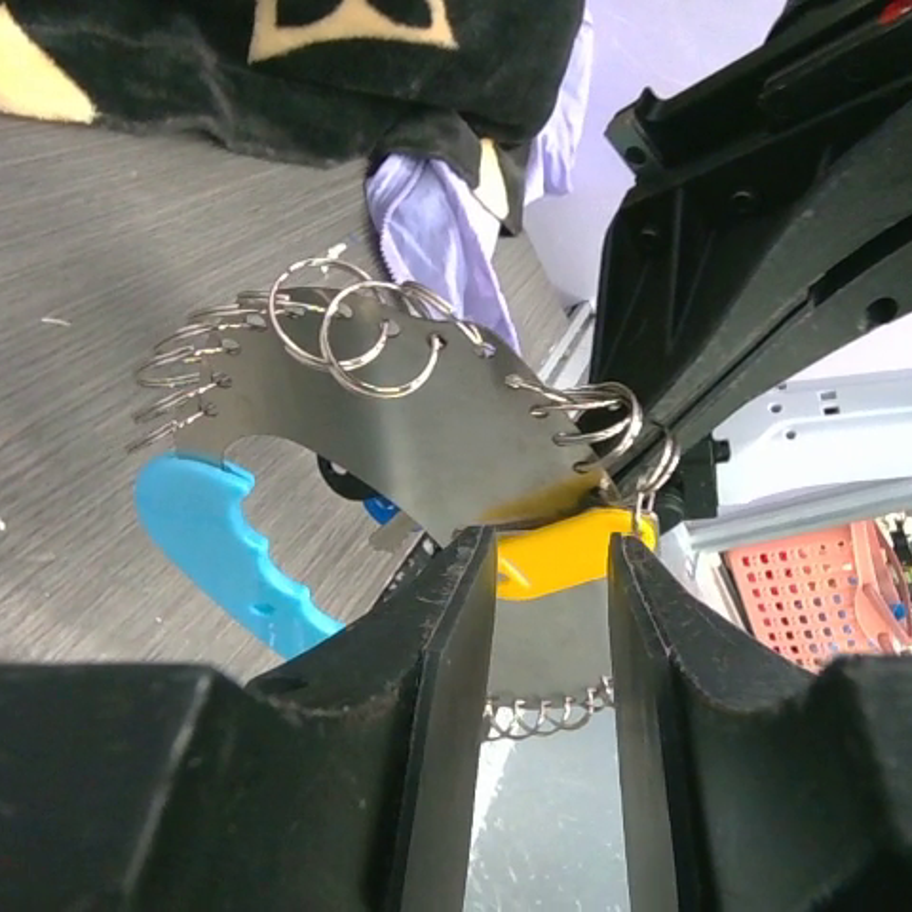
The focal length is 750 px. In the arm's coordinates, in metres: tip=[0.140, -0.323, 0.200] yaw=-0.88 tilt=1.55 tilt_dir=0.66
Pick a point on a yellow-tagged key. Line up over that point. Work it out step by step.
Yellow-tagged key: at (561, 555)
Spot straight below the gripper: (29, 698)
Offset right in the picture ≈ 0.024 m
Offset up in the picture ≈ 0.012 m
Picture right, in the arm's axes = (cos(yaw), sin(yaw)) = (cos(-0.88), sin(-0.88)) = (0.637, -0.771)
Picture up, in the arm's axes = (-sin(yaw), cos(yaw)) = (0.771, 0.637)
Move = offset right × picture right + offset up × picture up = 0.024 × (0.637, -0.771) + 0.012 × (0.771, 0.637) = (0.025, -0.011) m
Target = tip + move = (0.140, -0.323) + (0.025, -0.011) = (0.165, -0.334) m
Length of the move = √(0.025² + (-0.011)²) = 0.027 m
Lined up before the move (within 0.02 m)? 0.027 ≥ 0.02, so no
